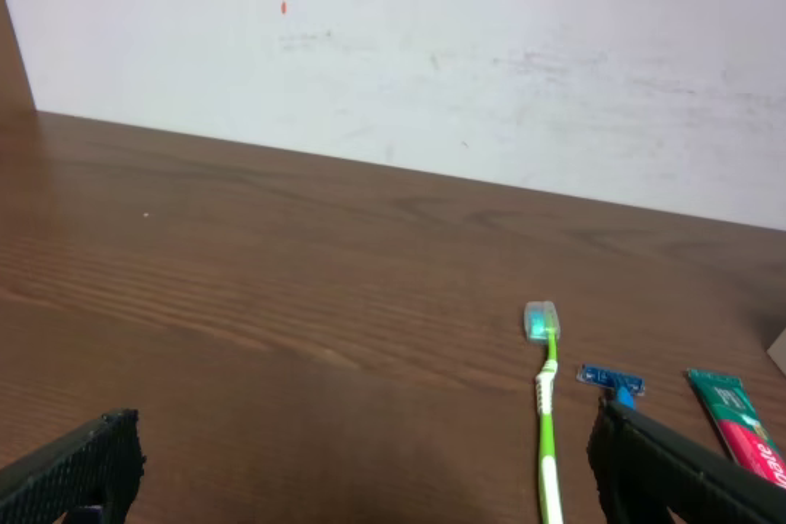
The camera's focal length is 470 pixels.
In the camera view, is neither 'the gripper is right of the toothpaste tube @ 721,392' nor 'the toothpaste tube @ 721,392 is left of the gripper' false?
a) no
b) yes
Answer: a)
If the arm must approach the toothbrush @ 543,326 from the side without crossing over the toothpaste tube @ 721,392 in the image, should it come from the left or right?
a) right
b) left
Answer: b)
